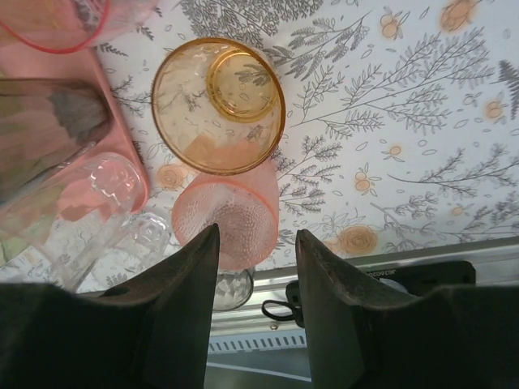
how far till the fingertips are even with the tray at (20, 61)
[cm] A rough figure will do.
Around 19 cm.
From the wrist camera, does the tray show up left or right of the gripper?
Left.
